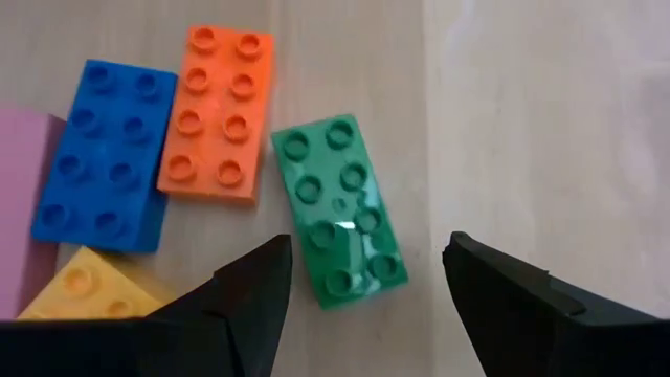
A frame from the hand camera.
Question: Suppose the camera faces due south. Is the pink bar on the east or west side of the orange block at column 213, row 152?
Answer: East.

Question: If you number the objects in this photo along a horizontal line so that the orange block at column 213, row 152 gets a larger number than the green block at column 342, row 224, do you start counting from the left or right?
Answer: Right.

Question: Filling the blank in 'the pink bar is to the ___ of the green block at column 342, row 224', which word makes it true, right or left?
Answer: Left.

